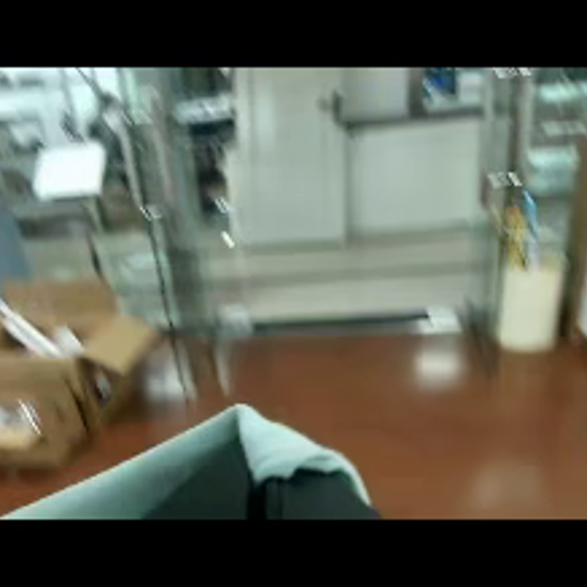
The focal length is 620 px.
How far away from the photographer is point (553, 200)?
112.8cm

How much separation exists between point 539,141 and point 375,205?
0.298m

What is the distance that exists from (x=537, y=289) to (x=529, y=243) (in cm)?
9.0

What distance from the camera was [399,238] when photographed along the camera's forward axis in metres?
1.275

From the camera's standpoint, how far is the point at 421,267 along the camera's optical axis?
4.282 ft

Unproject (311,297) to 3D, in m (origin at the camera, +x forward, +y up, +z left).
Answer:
(1.347, -0.009, -0.038)

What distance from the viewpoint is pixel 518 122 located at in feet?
3.497

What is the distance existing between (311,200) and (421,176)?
0.209 meters

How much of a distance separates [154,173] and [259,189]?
0.201m

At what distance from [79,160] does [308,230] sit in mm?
446

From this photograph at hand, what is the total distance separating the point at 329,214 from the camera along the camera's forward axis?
121.4cm

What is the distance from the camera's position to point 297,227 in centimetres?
122.6

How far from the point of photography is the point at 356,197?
1204mm

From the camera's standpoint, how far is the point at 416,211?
121.6 cm

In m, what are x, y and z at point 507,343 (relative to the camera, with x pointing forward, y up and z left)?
(1.237, -0.099, -0.418)

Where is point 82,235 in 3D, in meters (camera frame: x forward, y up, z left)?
(1.145, 0.109, 0.397)

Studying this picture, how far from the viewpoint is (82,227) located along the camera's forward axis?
3.728 ft

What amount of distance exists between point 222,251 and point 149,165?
246 mm
